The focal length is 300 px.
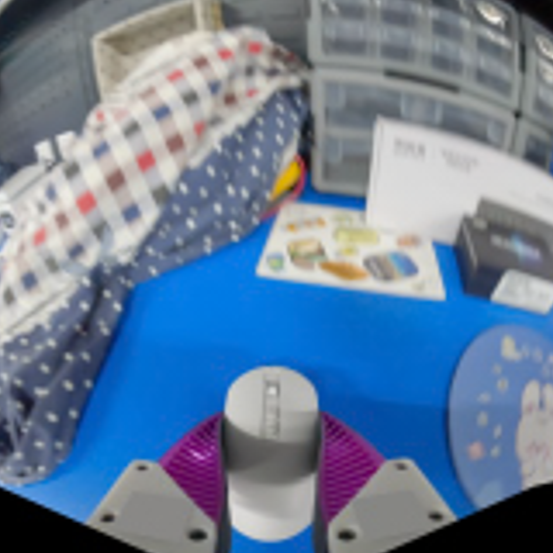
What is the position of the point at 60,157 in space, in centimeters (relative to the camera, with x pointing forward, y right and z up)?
(68.6, -64.7, 38.0)

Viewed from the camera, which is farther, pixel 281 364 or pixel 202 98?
pixel 202 98

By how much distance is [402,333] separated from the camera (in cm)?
26.4

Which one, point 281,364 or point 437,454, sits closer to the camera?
point 437,454

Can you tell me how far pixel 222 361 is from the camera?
25.3 centimetres

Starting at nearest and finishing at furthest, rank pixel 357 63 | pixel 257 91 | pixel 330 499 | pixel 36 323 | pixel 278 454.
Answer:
pixel 330 499 → pixel 278 454 → pixel 36 323 → pixel 357 63 → pixel 257 91

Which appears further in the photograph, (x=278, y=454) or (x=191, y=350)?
(x=191, y=350)

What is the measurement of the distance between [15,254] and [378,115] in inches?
18.16

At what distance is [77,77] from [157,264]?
26.18 inches

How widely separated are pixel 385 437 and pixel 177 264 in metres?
0.277

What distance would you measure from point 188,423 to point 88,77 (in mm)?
806

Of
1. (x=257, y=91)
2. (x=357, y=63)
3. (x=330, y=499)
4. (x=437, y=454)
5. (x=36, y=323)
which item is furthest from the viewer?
(x=257, y=91)

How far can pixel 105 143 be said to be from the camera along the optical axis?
24.1 cm

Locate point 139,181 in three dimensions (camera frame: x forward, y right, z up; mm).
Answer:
(270, -135, 97)

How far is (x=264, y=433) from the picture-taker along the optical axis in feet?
0.411

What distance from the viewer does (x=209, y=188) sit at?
31.3 cm

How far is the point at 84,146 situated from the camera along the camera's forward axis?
238 mm

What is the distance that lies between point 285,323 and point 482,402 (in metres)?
0.201

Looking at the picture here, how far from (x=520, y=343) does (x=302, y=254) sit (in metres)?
0.274

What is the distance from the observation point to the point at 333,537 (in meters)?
0.057

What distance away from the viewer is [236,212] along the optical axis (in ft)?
1.098

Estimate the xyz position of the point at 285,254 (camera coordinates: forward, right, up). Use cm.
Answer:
(34.9, 1.0, 2.6)

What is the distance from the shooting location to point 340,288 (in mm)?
307
